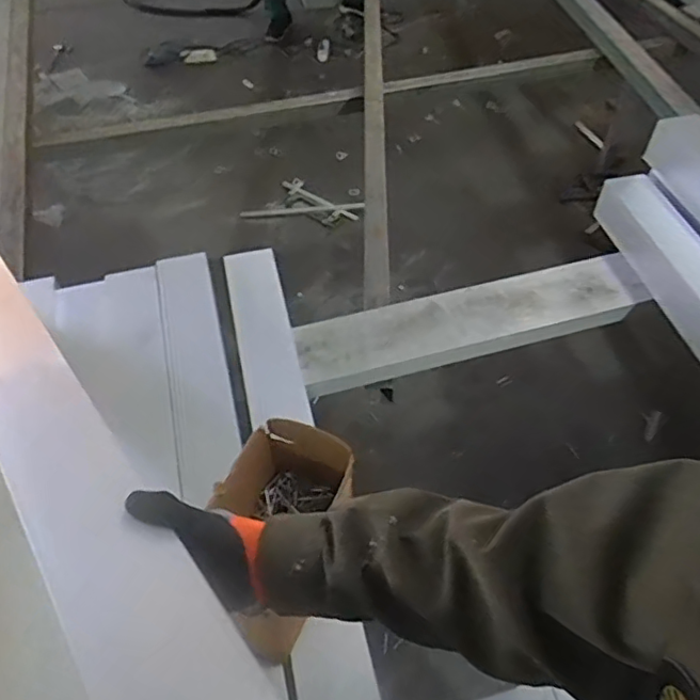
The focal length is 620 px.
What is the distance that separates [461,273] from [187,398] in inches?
57.91

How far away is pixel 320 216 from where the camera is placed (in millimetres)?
2319

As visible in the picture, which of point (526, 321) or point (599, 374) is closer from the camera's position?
point (526, 321)

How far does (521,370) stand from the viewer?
2.001 m

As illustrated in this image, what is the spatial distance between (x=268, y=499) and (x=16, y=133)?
1468 millimetres

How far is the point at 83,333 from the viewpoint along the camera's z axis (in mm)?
1151

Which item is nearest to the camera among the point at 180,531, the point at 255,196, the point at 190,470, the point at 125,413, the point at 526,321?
the point at 180,531

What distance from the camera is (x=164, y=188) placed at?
248.6cm

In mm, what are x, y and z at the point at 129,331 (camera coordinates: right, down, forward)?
(-412, -35, 1156)

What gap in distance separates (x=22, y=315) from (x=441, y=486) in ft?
4.158

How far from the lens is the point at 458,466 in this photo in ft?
5.830

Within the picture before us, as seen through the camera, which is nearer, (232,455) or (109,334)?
(232,455)

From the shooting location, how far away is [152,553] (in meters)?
0.493

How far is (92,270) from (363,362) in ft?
5.651

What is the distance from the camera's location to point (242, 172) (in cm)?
251.5

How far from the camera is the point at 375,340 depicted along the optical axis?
121.0 cm

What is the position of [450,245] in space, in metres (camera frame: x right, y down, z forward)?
(0.381, -0.393, 2.339)

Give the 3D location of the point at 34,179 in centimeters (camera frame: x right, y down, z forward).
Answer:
(-117.4, -63.4, 230.4)

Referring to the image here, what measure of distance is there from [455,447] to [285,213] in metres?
1.119

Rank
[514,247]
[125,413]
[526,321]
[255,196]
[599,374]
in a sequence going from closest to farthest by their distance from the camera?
[125,413] < [526,321] < [599,374] < [514,247] < [255,196]

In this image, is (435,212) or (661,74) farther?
(435,212)

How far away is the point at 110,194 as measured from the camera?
95.05 inches

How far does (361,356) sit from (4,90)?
1.469 metres
